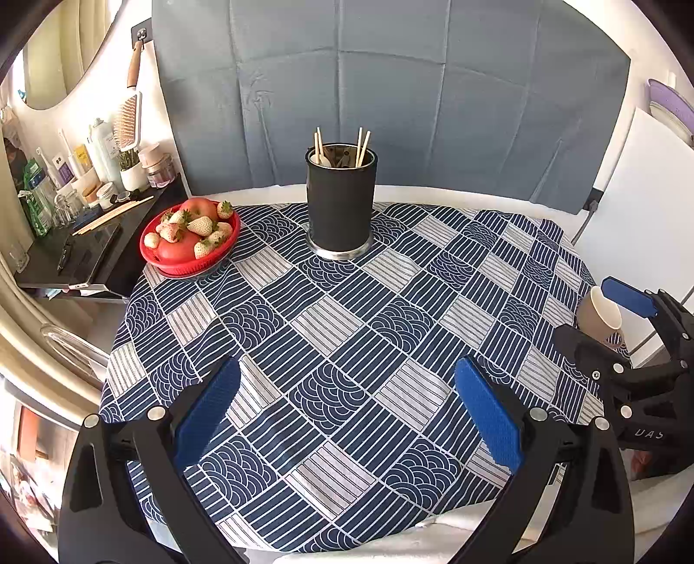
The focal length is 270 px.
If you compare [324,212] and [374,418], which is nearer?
[374,418]

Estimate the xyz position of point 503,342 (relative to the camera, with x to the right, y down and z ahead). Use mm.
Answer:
(237, 92, 345)

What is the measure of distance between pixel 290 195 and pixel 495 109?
507 millimetres

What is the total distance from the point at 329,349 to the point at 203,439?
0.269 m

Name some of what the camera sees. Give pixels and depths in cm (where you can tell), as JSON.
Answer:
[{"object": "paper cup", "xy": [601, 315]}, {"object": "worktop", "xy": [330, 347], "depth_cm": 33.9}, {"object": "black holder", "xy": [341, 204], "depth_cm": 36.6}]

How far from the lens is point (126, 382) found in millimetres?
271

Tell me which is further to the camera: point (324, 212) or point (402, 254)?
point (402, 254)

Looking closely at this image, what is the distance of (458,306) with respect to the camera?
0.386 m

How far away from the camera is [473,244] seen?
0.481 m

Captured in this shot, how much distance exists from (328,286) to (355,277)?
0.047 metres

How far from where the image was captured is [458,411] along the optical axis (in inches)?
11.17

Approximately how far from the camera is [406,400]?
0.966 feet

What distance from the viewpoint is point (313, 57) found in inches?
14.03

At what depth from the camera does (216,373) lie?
0.092 meters

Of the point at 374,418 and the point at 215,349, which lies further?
the point at 215,349

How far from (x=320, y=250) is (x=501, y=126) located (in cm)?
48.8

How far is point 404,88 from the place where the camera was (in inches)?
16.02

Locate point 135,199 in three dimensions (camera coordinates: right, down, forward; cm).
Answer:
(-48.3, -19.0, 45.2)
